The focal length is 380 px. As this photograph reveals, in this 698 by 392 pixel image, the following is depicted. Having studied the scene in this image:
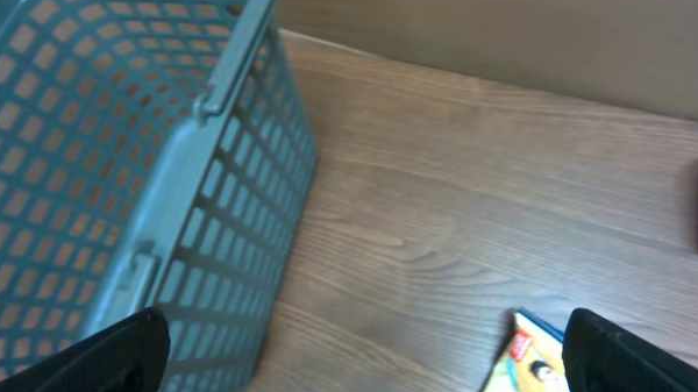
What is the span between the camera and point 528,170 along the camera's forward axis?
0.460m

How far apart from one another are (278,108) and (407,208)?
0.211 m

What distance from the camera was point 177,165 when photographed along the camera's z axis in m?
0.543

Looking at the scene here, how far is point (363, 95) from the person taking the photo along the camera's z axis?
0.554 m

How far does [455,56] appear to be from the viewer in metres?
0.524

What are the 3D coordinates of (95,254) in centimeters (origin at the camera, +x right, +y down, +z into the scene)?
(-31.1, 7.2, 47.1)

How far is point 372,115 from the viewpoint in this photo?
1.763 ft

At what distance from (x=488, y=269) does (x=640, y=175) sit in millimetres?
213

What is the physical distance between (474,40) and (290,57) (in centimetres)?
28.7

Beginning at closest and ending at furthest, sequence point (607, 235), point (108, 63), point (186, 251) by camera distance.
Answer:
point (186, 251) → point (607, 235) → point (108, 63)

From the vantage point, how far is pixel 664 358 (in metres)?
0.063

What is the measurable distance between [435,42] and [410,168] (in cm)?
18.6

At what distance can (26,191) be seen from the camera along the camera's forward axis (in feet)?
1.285

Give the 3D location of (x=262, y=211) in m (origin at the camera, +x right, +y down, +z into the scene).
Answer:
(-0.079, 0.014, 0.347)

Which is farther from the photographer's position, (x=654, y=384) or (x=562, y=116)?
(x=562, y=116)

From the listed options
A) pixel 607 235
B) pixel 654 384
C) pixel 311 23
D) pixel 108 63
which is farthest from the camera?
pixel 311 23

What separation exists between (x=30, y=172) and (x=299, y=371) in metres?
0.351

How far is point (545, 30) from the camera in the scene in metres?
0.431

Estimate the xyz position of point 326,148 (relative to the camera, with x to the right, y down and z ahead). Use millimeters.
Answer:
(-31, -67, 532)

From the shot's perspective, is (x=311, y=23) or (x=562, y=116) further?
(x=311, y=23)

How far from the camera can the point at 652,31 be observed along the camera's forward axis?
373 mm

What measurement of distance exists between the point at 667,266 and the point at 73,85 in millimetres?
671

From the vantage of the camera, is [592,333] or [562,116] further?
[562,116]
